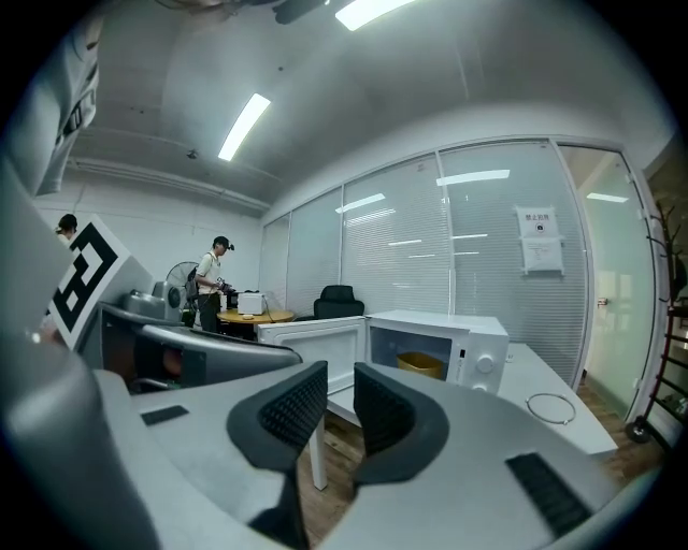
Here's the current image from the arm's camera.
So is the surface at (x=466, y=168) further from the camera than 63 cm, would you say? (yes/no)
yes
